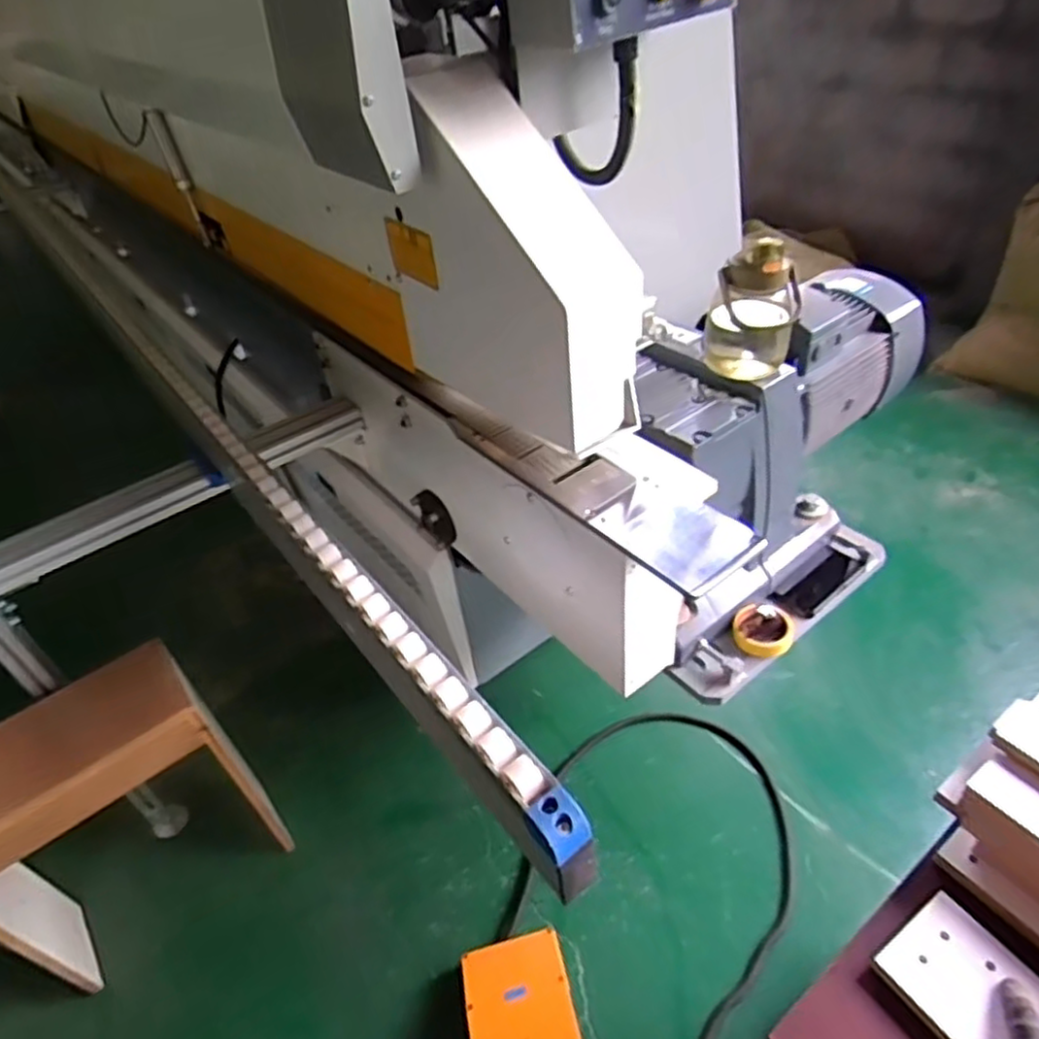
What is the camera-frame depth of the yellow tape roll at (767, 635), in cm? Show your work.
Opposite edges: (731, 631), (794, 631)
Real size parallel to the image plane ≈ 10.7 cm
Apparent size = 794 - 731 = 63 px
Focal length ≈ 710 px
Depth = focal length · real size / apparent size = 710 · 10.7 / 63 = 120.6 cm
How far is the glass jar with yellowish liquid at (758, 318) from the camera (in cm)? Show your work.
Opposite edges: (774, 236), (732, 380)
Real size parallel to the image plane ≈ 21.1 cm
Apparent size = √((774 - 732)² + (380 - 236)²) = 150 px
Depth = focal length · real size / apparent size = 710 · 21.1 / 150 = 99.9 cm
